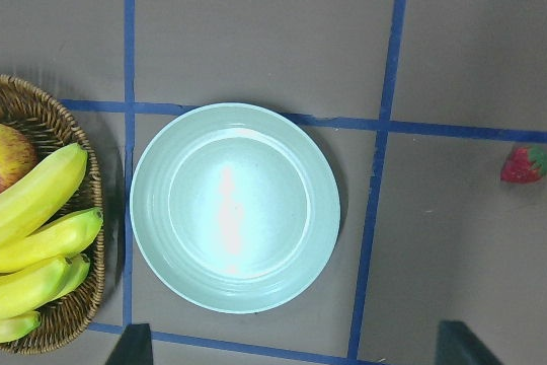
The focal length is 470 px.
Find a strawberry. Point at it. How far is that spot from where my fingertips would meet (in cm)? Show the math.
Where the fingertips would meet: pixel (292, 332), depth ≈ 15.9 cm
Strawberry: pixel (527, 163), depth ≈ 38.4 cm
Ahead = object depth - fingertip depth = 38.4 - 15.9 = 22.5 cm
Right of the fingertips ≈ 20.6 cm
Down from the fingertips ≈ -8.2 cm
Total distance = √(ahead² + right² + down²) = √(22.5² + 20.6² + (-8.2)²) = 31.6 cm
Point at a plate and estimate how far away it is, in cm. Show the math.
Location: (236, 211)
Edge pixels: (235, 102), (235, 312)
Size in the image = 312 - 102 = 210 px
Real size ≈ 19.6 cm
Distance from the camera = focal length · real size / size in the image = 470 · 19.6 / 210 = 43.9 cm
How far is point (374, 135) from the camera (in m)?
0.424
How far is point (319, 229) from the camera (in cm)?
43.5
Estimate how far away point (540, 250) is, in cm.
42.6
